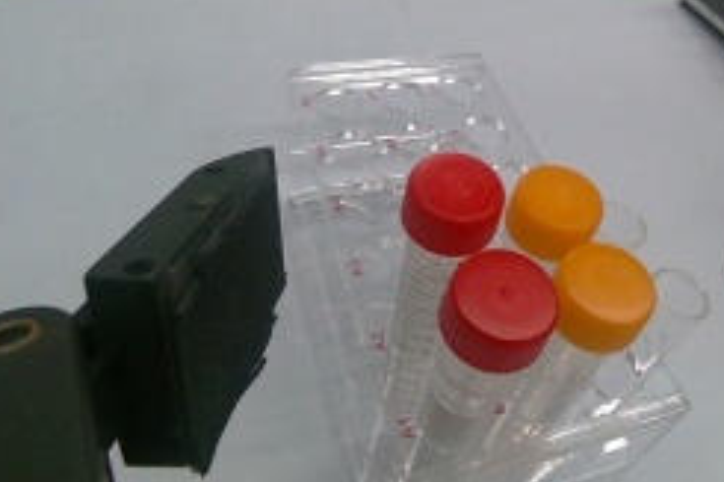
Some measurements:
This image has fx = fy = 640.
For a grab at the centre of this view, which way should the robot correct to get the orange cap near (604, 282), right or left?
Right.
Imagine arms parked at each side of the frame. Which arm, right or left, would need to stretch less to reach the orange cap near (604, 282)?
Right.
